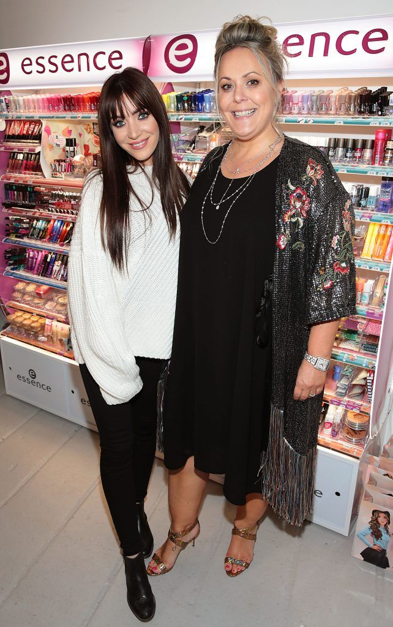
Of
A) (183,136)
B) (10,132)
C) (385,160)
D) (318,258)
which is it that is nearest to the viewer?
(318,258)

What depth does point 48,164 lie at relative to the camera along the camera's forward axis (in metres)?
2.90

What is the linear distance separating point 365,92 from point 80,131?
1742 millimetres

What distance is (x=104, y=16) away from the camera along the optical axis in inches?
118

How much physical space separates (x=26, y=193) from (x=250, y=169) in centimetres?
196

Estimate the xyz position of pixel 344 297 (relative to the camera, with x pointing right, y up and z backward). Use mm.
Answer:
(415, 45, -1358)

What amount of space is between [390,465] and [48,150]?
2.48 metres

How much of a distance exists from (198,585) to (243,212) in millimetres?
1566

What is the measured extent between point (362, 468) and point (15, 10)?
3620mm

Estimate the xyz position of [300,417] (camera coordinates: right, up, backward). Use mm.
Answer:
(334, -334, -1567)

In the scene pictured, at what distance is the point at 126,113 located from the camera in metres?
1.48

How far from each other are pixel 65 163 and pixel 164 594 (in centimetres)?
229

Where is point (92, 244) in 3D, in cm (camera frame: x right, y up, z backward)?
(-32, 21, -149)

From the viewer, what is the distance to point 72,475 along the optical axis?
2.61 metres

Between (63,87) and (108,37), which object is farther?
(108,37)

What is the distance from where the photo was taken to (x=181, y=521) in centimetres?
206

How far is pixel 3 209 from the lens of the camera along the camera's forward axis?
3.09 m

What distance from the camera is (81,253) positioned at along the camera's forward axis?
1507 millimetres

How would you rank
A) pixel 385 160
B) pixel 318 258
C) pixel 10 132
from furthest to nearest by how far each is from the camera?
pixel 10 132, pixel 385 160, pixel 318 258

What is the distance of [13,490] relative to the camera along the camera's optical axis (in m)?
2.50

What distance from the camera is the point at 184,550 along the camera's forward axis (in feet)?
7.25

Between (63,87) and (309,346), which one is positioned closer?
(309,346)

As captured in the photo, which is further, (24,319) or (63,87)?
(24,319)
